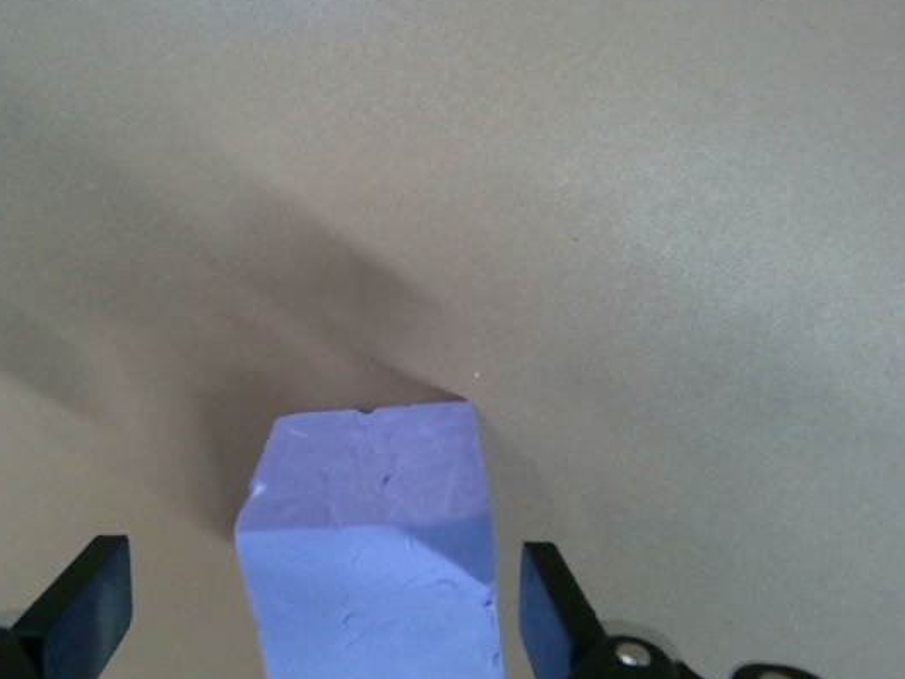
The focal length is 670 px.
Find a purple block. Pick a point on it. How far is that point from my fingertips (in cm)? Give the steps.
Where the fingertips would meet: pixel (326, 574), depth ≈ 16.4 cm
Purple block: pixel (365, 522), depth ≈ 15.0 cm
Ahead = object depth - fingertip depth = 15.0 - 16.4 = -1.4 cm
Right of the fingertips ≈ 1.0 cm
Down from the fingertips ≈ -1.7 cm
Total distance = sqrt(ahead^2 + right^2 + down^2) = sqrt((-1.4)^2 + 1.0^2 + (-1.7)^2) = 2.4 cm
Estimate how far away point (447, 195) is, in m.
0.18
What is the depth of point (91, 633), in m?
0.13
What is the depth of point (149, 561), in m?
0.23
